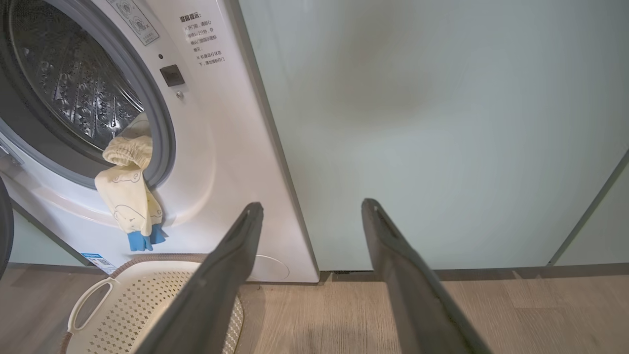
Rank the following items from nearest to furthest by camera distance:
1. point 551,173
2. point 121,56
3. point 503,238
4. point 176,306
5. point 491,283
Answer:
point 176,306 < point 121,56 < point 551,173 < point 503,238 < point 491,283

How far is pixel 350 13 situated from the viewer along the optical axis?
0.210m

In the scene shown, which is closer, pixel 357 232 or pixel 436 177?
pixel 436 177

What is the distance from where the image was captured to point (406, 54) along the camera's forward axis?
0.226 m

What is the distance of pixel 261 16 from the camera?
0.713 ft

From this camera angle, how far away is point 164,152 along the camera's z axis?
35.5cm

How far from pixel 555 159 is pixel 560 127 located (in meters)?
0.048

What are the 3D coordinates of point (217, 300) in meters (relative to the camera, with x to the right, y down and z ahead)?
(-0.027, 0.035, 0.067)

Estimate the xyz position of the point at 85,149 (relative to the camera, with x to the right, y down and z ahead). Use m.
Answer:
(-0.451, -0.054, 0.459)

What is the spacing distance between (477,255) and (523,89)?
30.0cm

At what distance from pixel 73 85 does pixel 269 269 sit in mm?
538

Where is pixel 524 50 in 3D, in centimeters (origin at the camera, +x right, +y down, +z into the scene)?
(19.4, -11.8, 21.3)

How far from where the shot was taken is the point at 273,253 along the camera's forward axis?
47.0 cm

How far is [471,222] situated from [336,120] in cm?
26.7

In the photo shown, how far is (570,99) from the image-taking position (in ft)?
0.772

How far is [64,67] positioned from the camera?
425mm

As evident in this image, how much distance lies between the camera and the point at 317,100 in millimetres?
264

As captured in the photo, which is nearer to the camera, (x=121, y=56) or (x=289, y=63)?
(x=289, y=63)

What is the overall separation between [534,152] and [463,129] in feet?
0.321

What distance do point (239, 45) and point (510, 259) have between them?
53.4cm

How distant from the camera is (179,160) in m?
0.365

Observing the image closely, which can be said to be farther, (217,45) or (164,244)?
(164,244)

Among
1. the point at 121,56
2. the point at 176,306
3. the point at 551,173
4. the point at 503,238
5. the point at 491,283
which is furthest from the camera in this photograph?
the point at 491,283
